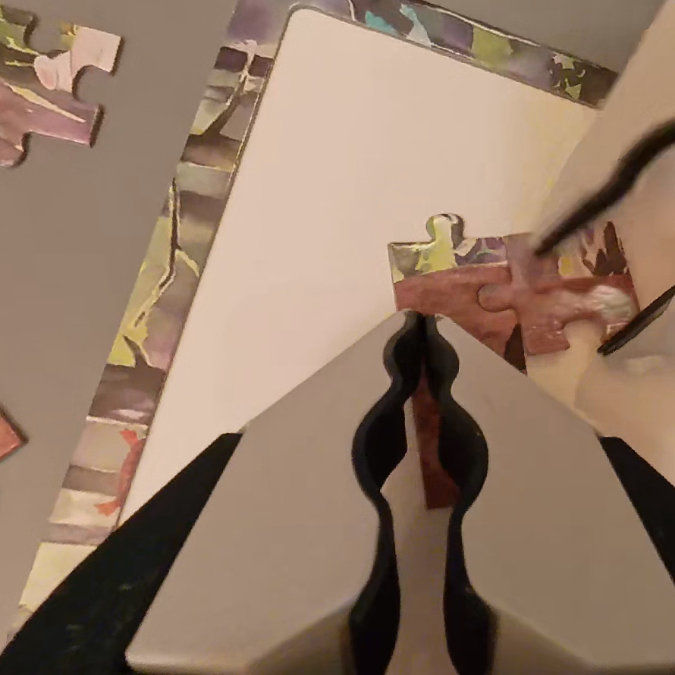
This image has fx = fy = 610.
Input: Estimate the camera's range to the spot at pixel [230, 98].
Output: 16.8 cm
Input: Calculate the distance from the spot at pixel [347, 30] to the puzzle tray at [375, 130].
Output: 3.1 cm
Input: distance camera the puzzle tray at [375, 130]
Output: 16.9 cm
